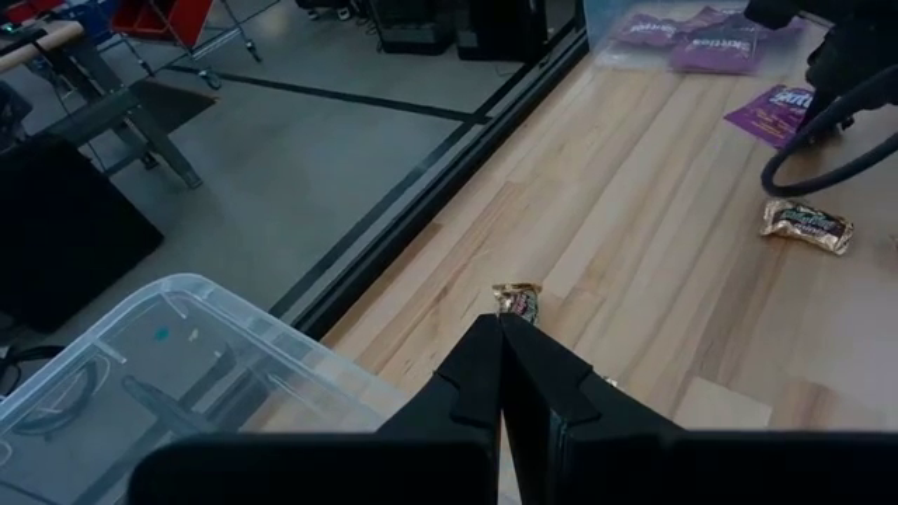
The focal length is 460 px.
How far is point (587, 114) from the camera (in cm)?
49.0
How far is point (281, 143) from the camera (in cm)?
250.0
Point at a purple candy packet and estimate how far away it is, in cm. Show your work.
Position in the image: (719, 51)
Edges: (714, 72), (716, 29)
Apparent size = sqrt((716 - 714)^2 + (72 - 29)^2) = 43 px
Physical size ≈ 4.2 cm
Depth = focal length * physical size / apparent size = 460 * 4.2 / 43 = 44.9 cm
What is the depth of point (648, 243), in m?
0.352
